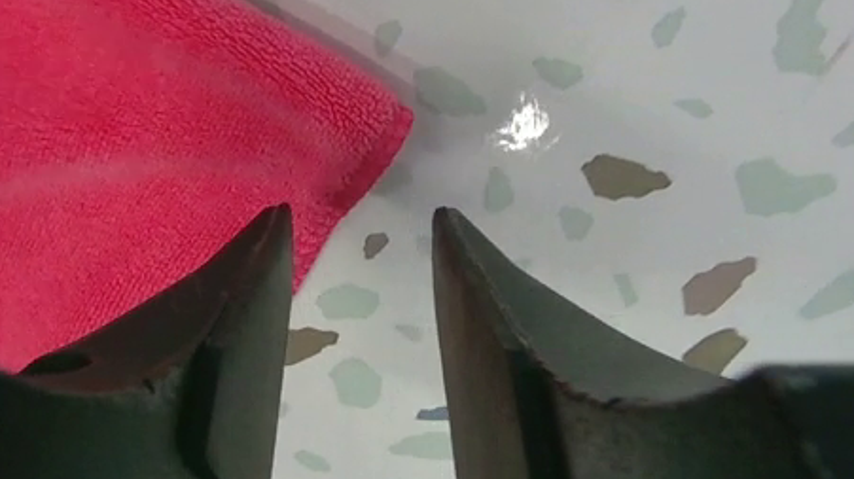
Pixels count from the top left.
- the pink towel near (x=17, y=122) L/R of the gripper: left
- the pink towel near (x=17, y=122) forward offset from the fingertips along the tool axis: 2.4 cm
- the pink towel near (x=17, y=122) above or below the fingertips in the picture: above
